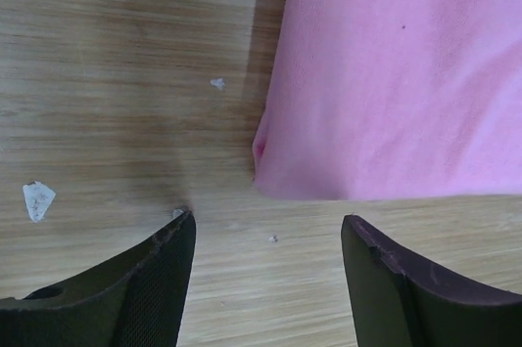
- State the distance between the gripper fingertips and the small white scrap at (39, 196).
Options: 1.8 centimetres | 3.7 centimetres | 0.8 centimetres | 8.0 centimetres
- 8.0 centimetres
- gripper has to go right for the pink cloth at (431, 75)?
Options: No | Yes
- Yes
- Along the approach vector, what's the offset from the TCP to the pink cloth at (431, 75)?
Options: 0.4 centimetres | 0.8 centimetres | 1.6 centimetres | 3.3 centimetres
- 3.3 centimetres
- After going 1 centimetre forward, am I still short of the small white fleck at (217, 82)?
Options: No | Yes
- Yes
